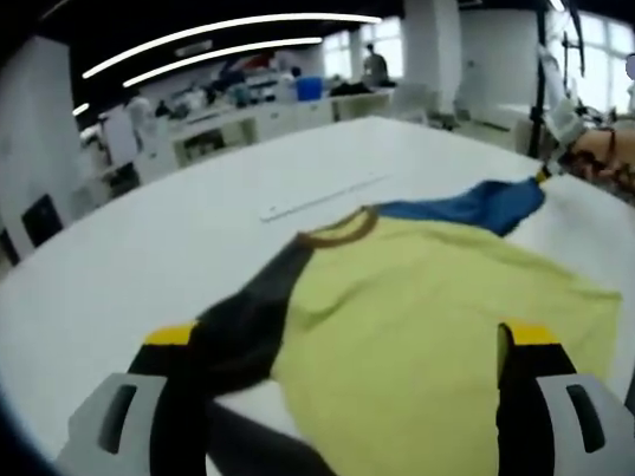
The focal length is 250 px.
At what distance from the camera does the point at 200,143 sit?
4.128 metres

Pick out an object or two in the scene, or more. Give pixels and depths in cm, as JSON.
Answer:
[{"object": "white desk", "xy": [198, 215], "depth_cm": 49.7}, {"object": "yellow garment", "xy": [433, 334], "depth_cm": 20.8}]

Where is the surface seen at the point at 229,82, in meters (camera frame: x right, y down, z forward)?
(-2.219, -3.636, 4.917)

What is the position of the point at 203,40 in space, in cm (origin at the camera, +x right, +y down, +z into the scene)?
(-289.1, -450.5, 410.6)

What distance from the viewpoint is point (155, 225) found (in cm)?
50.2

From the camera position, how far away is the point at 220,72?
15.816ft

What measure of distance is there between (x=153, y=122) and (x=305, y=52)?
5.189 metres

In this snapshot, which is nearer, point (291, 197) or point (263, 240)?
point (263, 240)

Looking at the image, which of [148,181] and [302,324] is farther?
[148,181]

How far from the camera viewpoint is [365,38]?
4436 mm

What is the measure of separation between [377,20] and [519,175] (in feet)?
19.580

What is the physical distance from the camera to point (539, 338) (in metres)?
0.066

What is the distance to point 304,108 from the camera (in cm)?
217.6

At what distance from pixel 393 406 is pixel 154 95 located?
689.4 centimetres

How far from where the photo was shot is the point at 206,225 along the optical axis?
45.7 cm

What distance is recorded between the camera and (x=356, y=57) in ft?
16.094

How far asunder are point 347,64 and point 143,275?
21.167 ft

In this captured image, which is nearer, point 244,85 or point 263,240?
point 263,240
